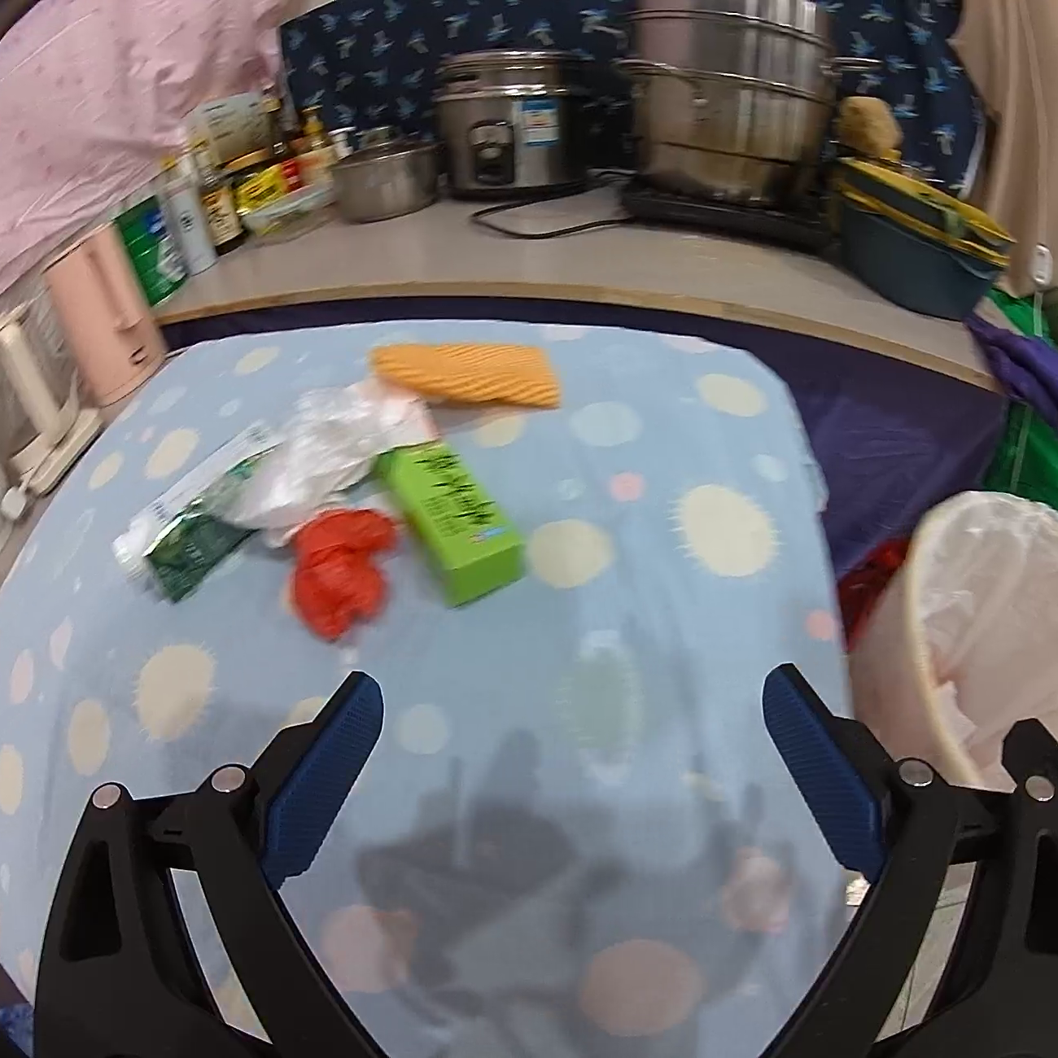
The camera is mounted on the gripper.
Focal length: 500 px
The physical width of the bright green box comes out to 4.0 cm.
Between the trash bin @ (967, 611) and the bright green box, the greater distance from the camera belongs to the trash bin.
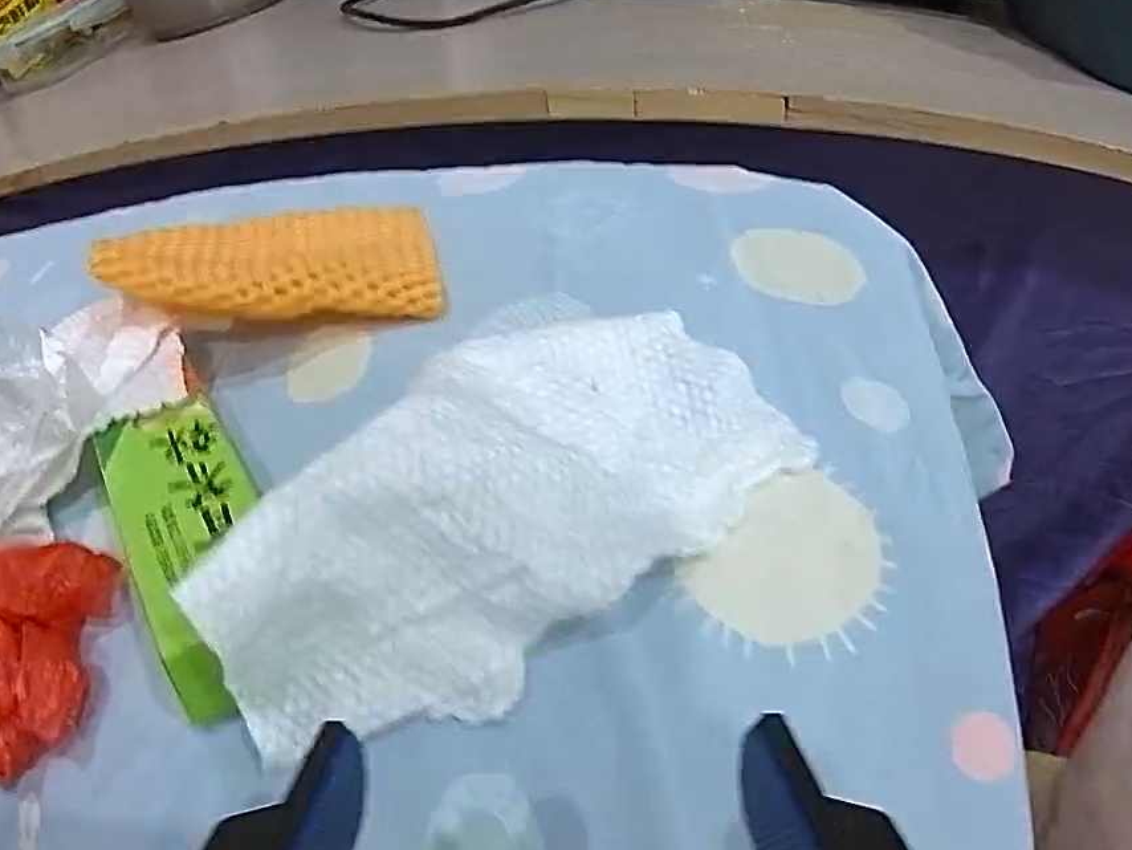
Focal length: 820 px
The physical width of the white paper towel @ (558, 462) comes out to 6.2 cm.
